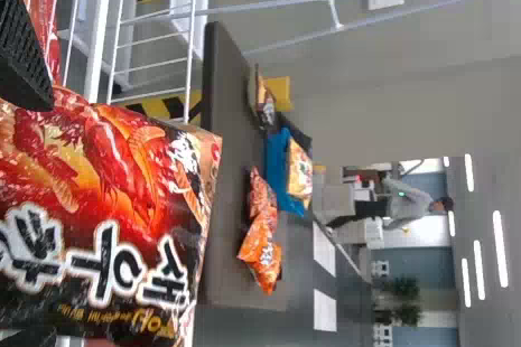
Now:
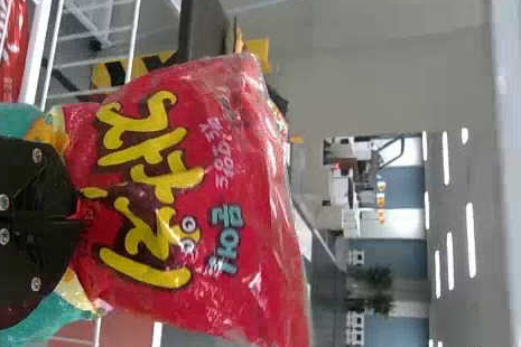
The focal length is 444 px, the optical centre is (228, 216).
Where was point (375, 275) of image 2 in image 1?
[402, 286]
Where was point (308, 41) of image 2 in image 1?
[329, 79]
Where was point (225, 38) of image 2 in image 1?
[248, 85]
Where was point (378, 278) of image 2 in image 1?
[404, 289]
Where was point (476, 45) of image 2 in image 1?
[503, 75]
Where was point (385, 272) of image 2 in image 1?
[411, 283]
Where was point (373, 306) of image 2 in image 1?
[400, 317]
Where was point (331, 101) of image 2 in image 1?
[353, 132]
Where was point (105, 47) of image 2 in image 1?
[125, 90]
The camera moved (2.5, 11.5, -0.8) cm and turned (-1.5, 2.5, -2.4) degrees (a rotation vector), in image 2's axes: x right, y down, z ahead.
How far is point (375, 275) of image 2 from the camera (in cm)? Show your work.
In image 1: (402, 286)
Lens distortion: small
With the camera's turn undone = (402, 286) rotated by (1.5, -2.5, 2.4) degrees = (377, 280)
Disparity in y = 280 - 275 = 5 px, too small to triangulate
Estimated depth ~ 1152.7 cm
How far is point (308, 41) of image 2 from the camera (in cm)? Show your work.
In image 1: (329, 79)
Lens distortion: small
With the camera's turn undone = (329, 79) rotated by (1.5, -2.5, 2.4) degrees = (315, 71)
Disparity in y = 71 - 41 = 30 px
Pixels from centre = 71 - 216 = -145 px
Depth = (focal length * move down - pixels from centre * move ahead) / disparity = (444 * 11.5 - (-145) * (-0.8)) / 30 = (5106 - 116) / 30 = 4990 / 30 = 166.3 cm
